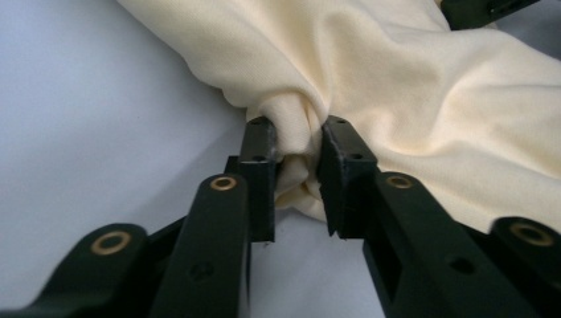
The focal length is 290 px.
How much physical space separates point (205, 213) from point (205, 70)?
0.056m

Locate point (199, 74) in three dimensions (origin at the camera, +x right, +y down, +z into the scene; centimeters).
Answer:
(-3.0, -3.1, 10.4)

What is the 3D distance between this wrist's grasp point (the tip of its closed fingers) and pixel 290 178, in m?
0.014

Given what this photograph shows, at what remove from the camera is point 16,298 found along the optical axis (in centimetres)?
8.4

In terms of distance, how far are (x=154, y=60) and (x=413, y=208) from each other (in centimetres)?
10.8

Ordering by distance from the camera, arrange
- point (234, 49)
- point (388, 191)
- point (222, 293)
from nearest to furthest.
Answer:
point (222, 293), point (388, 191), point (234, 49)

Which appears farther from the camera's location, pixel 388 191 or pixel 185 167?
pixel 185 167

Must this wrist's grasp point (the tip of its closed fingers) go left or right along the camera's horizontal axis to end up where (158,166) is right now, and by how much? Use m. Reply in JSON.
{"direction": "left", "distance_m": 0.049}

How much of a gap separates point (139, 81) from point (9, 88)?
0.041 meters

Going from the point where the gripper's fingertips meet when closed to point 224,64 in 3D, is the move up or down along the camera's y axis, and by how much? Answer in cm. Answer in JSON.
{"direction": "up", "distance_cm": 2.7}

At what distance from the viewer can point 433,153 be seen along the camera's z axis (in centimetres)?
12.2

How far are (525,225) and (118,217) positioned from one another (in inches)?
4.56

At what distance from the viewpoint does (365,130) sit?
0.114m

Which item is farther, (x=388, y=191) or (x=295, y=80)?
(x=295, y=80)

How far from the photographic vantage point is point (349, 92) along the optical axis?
0.114 metres

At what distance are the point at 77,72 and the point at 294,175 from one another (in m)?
0.089

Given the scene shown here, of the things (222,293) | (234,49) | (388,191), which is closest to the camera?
(222,293)

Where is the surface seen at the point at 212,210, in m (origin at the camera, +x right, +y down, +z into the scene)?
(-0.015, 0.011, 0.065)

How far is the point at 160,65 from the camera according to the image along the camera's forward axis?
115mm

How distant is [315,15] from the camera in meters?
0.105

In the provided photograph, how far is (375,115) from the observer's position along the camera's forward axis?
0.381 feet

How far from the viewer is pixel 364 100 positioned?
115 millimetres

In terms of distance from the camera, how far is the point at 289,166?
0.325ft

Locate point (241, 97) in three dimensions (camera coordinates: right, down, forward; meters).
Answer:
(-0.014, -0.022, 0.102)

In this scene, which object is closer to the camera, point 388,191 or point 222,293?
point 222,293

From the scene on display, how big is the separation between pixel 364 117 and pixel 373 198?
1.89 inches

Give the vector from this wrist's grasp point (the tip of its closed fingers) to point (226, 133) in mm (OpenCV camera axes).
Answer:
(-26, -6, 6)
